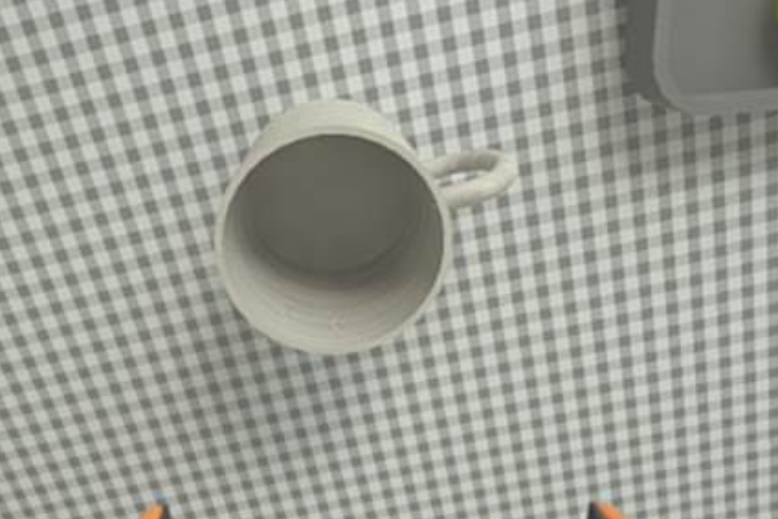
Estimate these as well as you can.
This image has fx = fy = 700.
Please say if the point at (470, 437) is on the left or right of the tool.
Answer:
right
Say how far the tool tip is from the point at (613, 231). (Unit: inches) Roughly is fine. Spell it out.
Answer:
twelve inches
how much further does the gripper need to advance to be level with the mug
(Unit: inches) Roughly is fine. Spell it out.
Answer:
ten inches
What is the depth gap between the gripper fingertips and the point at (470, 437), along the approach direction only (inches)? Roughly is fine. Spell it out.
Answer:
eleven inches
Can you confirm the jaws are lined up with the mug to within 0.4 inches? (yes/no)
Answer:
no
